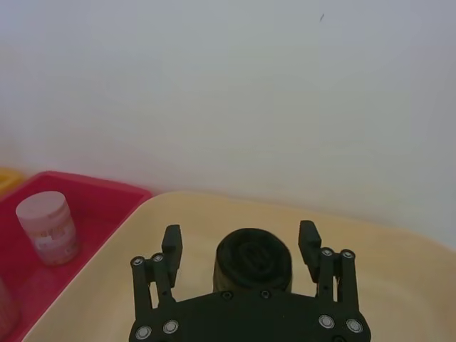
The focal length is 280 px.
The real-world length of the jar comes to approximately 0.09 m.
